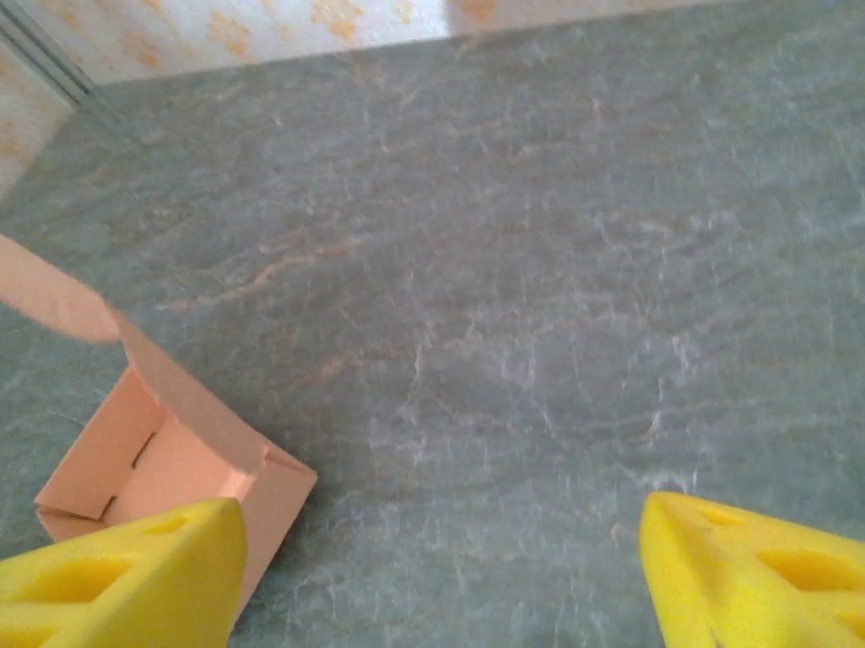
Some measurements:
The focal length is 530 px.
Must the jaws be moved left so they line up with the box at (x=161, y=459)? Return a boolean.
True

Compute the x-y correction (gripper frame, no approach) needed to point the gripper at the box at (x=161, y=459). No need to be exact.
0.17 m to the left, 0.15 m down.

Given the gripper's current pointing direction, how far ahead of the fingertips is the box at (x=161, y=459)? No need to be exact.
0.19 m.

